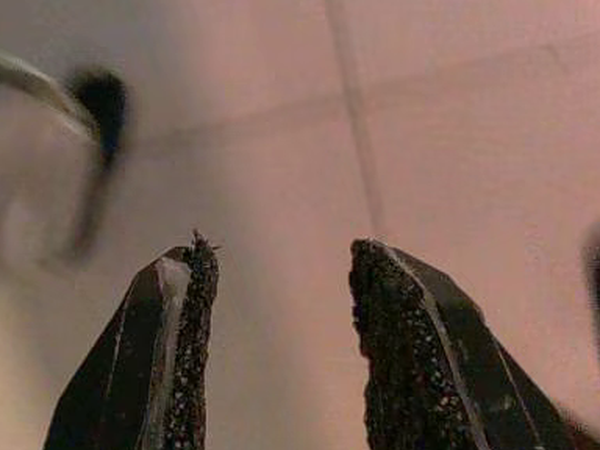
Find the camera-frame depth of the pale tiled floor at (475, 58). 68.0 centimetres
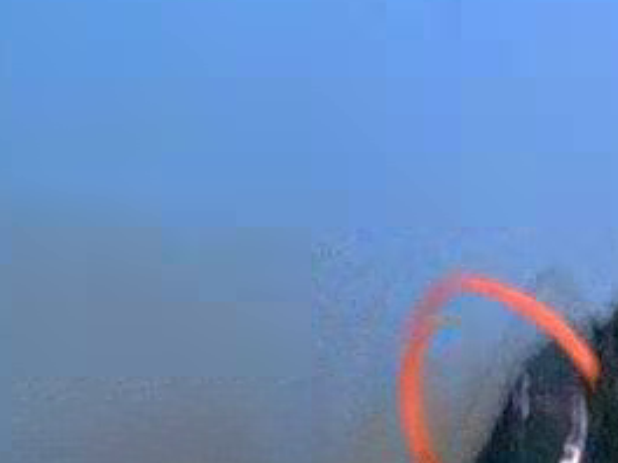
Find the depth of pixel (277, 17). 10.5 centimetres
